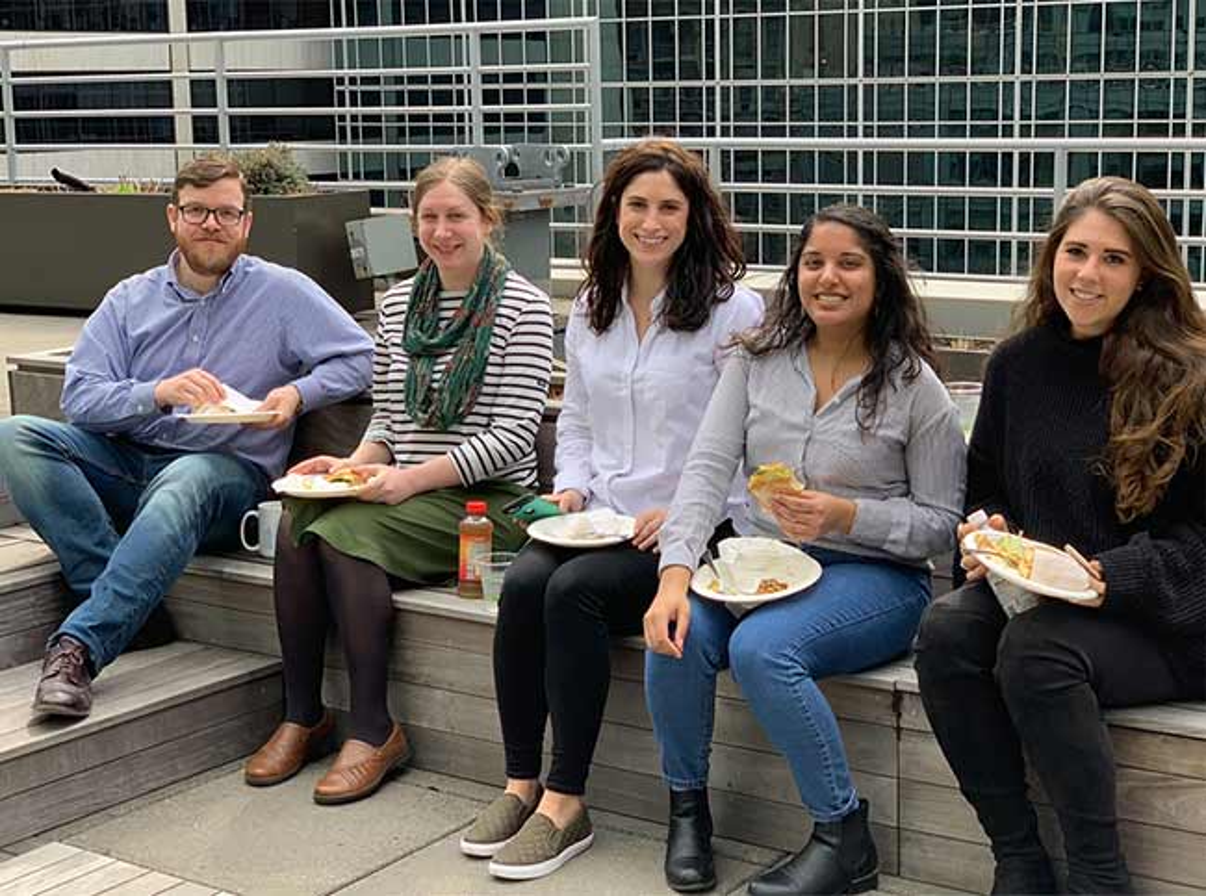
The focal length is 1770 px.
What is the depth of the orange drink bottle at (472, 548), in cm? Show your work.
Endpoints: (476, 498), (473, 597)
True size ~ 21.6 cm
Size in pixels = sqrt((476 - 473)**2 + (597 - 498)**2) = 99 px
Distance = focal length * true size / size in pixels = 1770 * 21.6 / 99 = 386.2 cm
